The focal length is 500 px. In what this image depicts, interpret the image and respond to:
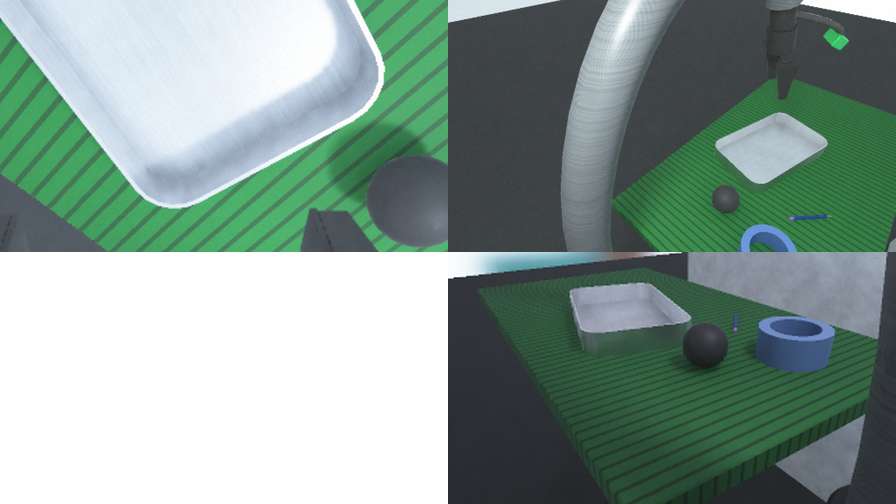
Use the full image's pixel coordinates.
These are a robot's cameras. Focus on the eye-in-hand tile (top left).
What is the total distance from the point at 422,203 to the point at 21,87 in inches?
11.57

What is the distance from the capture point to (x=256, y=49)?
357mm

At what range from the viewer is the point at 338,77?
36.9 centimetres

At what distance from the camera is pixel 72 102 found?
0.326 metres

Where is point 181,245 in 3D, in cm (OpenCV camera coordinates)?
(-3.7, 10.4, 42.4)

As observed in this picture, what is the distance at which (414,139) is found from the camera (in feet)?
1.297

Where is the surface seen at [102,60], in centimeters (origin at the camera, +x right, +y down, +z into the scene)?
(-8.9, -4.8, 35.2)

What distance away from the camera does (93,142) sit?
381 mm

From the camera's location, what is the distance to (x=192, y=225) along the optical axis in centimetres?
41.6

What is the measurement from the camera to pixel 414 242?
1.174 feet

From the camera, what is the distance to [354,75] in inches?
14.52
